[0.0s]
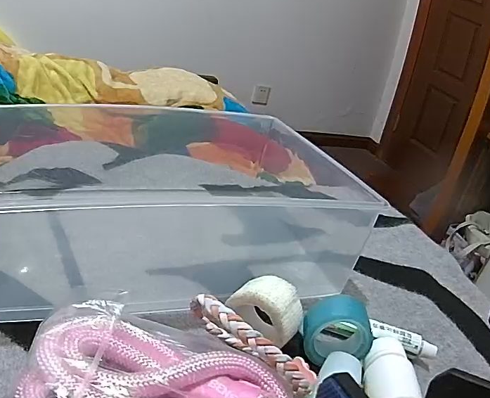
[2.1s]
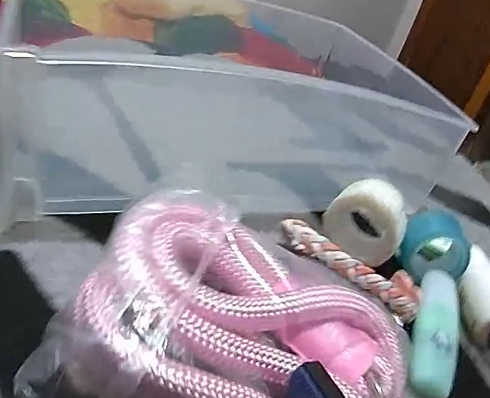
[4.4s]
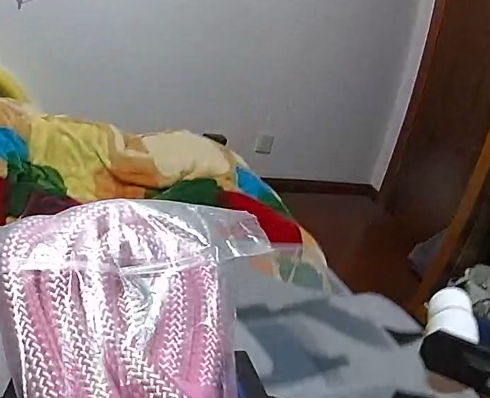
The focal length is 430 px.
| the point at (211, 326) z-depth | 110 millimeters. |
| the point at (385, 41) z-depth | 2187 millimeters. |
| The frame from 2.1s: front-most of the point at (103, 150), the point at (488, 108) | The point at (103, 150). |
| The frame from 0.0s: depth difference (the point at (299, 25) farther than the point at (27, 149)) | 1705 millimeters. |
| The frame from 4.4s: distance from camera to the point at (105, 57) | 1577 millimeters. |
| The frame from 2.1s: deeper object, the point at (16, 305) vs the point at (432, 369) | The point at (432, 369). |
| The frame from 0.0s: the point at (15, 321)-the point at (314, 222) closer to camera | The point at (15, 321). |
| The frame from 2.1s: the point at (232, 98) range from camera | 161 millimeters. |
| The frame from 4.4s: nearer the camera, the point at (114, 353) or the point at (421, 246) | The point at (114, 353). |
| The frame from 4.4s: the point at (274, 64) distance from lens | 1957 millimeters. |
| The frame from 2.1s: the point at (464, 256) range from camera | 202 millimeters. |
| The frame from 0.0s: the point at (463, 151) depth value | 1349 millimeters. |
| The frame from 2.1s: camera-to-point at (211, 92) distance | 155 millimeters. |
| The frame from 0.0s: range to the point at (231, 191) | 398 millimeters. |
